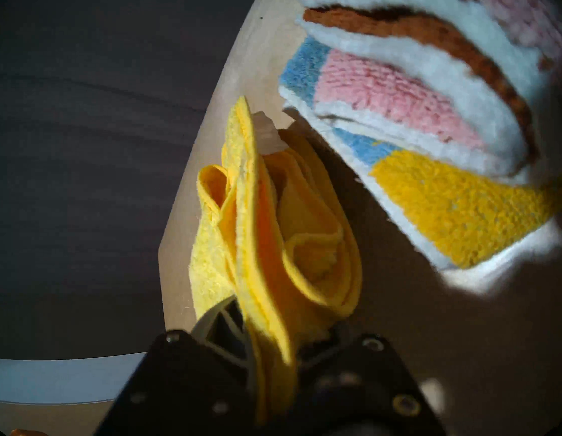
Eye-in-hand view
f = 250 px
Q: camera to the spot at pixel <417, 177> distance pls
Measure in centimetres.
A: 7.4
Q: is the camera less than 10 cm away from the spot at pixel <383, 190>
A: Yes
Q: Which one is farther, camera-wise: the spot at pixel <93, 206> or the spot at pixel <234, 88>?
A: spot at pixel <93, 206>
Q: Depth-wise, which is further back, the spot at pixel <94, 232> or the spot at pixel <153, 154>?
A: spot at pixel <94, 232>
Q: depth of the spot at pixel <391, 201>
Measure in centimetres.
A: 7.9
